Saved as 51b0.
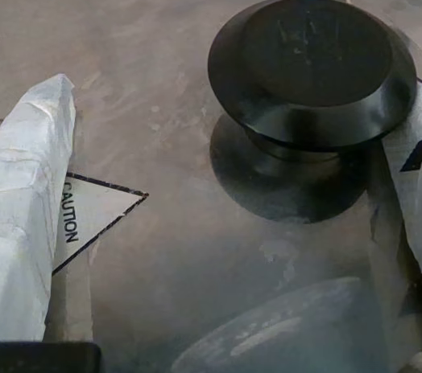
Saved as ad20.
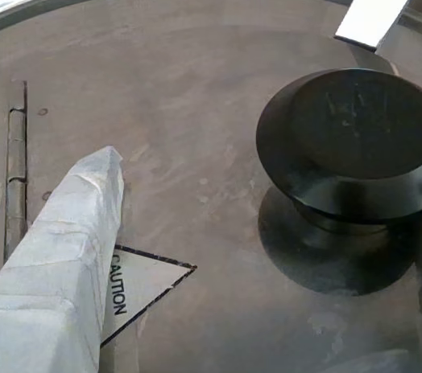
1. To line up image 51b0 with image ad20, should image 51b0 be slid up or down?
Down.
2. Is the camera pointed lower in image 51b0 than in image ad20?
Yes.
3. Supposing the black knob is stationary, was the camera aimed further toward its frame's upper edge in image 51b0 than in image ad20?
No.
